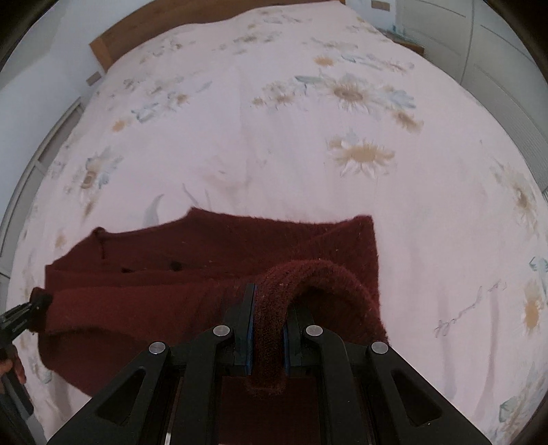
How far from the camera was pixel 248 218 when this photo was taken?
7.94 inches

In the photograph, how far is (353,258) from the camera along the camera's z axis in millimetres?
151

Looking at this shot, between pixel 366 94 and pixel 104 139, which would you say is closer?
pixel 366 94

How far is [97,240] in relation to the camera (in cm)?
22.6

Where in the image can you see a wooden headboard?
(113, 41)

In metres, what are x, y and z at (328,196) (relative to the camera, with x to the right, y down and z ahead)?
(0.060, -0.038, 0.212)

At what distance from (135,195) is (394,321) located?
0.361m

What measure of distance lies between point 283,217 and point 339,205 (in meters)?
0.059

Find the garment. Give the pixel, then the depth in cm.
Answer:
(205, 267), 18.4 cm

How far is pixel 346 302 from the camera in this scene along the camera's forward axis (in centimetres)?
11.2

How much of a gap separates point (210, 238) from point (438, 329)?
242mm

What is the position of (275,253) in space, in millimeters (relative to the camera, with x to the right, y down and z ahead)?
(4, 17, 178)

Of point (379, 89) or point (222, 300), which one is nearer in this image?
point (222, 300)

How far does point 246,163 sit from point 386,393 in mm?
257

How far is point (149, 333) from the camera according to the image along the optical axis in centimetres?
13.5

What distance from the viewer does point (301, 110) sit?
0.283 m

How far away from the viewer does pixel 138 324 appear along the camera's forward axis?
0.458 feet

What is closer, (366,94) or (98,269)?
(98,269)

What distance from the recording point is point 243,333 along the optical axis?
0.244 ft
